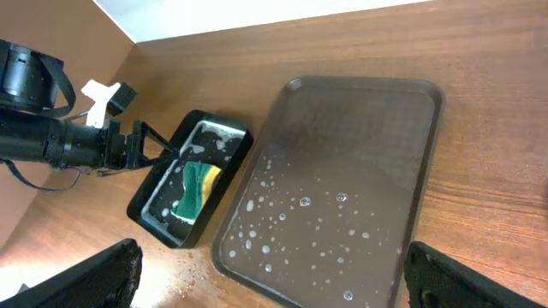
Looking at this frame, should the TCP go left to align with the tray at (317, 230)?
a) No
b) Yes
Answer: a
Would moving the gripper 60 cm in its pointing direction leave it still before the tray at (317, 230)?
a) No
b) Yes
Answer: a
